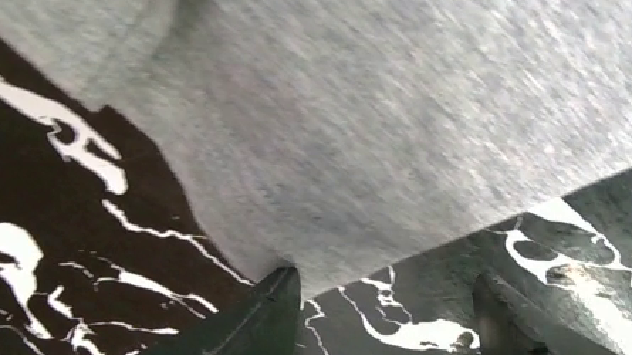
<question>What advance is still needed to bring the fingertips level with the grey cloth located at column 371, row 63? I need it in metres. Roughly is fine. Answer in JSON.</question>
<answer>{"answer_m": 0.03}</answer>
